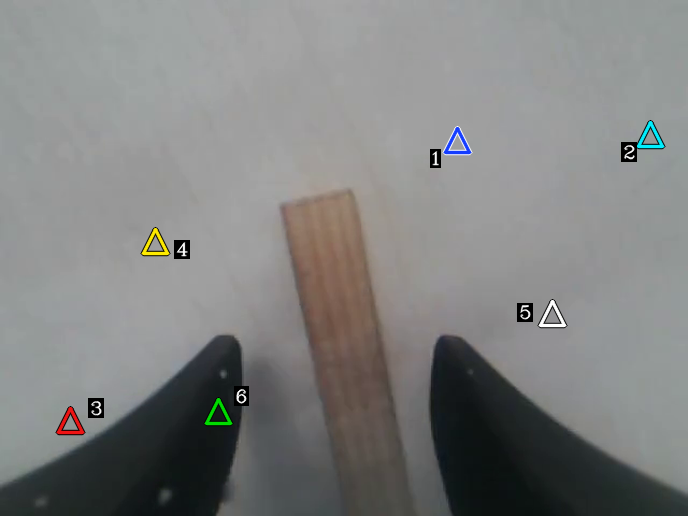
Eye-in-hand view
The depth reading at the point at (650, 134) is 131 mm.
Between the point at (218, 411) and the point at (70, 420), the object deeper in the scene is the point at (70, 420).
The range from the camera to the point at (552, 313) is 139 mm.
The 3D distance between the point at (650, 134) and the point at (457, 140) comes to 48 mm.
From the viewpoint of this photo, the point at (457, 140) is 128 mm away.
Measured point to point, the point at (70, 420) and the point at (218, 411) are 66 mm apart.
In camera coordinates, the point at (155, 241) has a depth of 130 mm.
